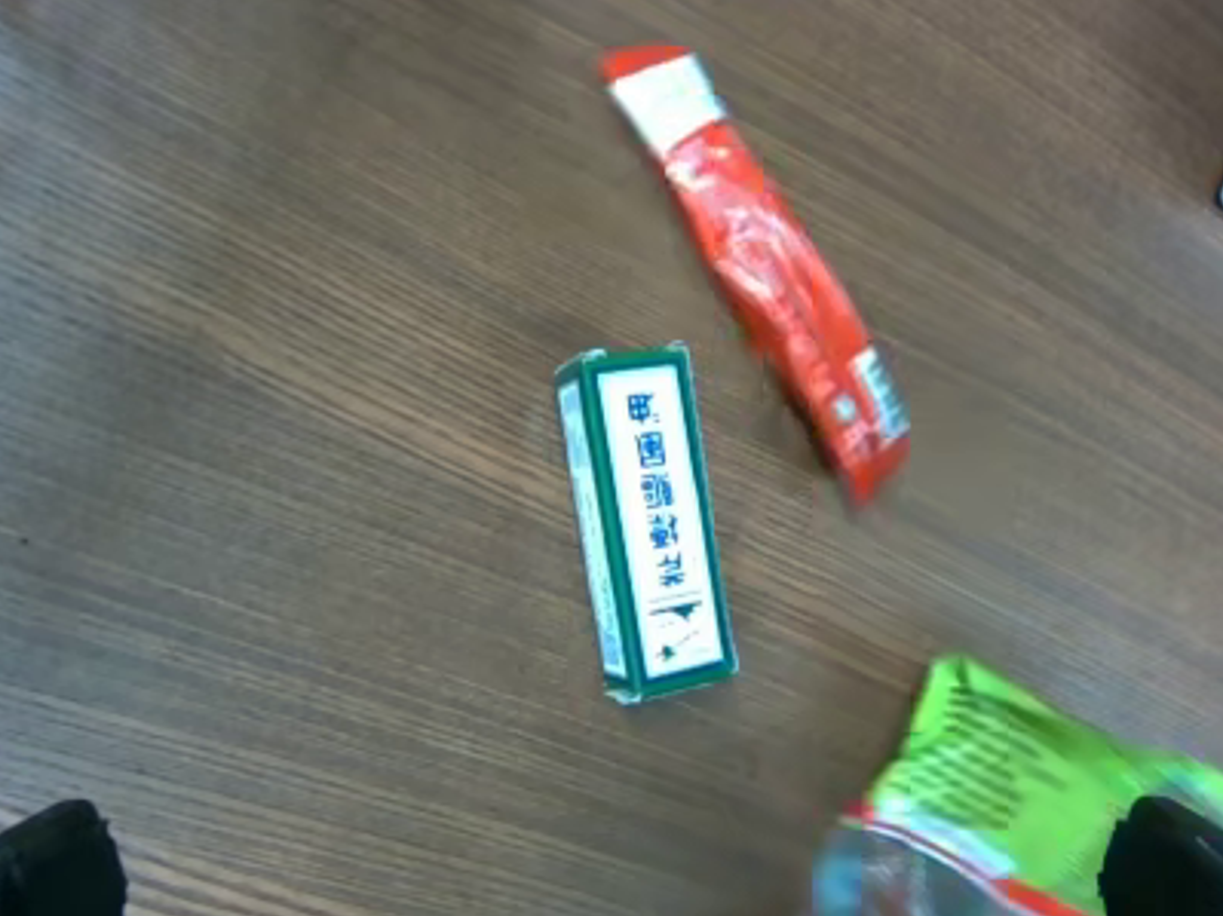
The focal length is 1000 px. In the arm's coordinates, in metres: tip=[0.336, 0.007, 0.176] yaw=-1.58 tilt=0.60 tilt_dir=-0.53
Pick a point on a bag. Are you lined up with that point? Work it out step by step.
Bag: at (982, 837)
Going straight down, the gripper lands at: (391, 659)
Gap right in the picture: about 0.187 m
Gap up in the picture: about -0.060 m
Picture right, in the arm's axes = (cos(yaw), sin(yaw)) = (cos(-1.58), sin(-1.58)) = (-0.009, -1.000)
Picture up, in the arm's axes = (-sin(yaw), cos(yaw)) = (1.000, -0.009)
Move = gap right * picture right + gap up * picture up = 0.187 * (-0.009, -1.000) + (-0.060) * (1.000, -0.009) = (-0.062, -0.186) m
Goal = tip + move = (0.336, 0.007) + (-0.062, -0.186) = (0.274, -0.179) m
Length of the move = sqrt((-0.062)^2 + (-0.186)^2) = 0.196 m
Lined up (within 0.02 m)? 0.196 >= 0.02, so no
